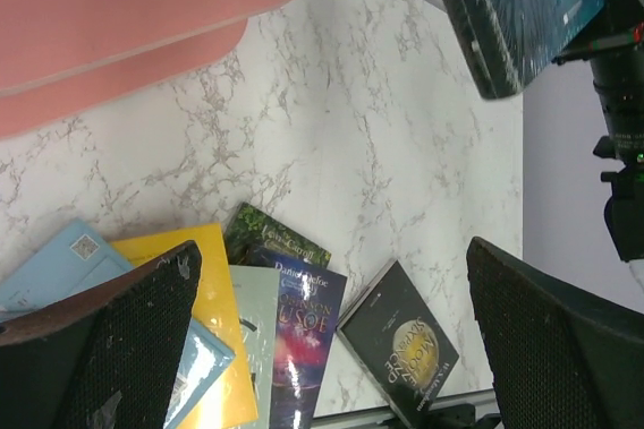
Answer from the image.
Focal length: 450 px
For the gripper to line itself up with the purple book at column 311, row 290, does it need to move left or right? left
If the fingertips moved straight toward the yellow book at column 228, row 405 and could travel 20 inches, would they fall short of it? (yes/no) no
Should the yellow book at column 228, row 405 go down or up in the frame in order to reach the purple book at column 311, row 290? up
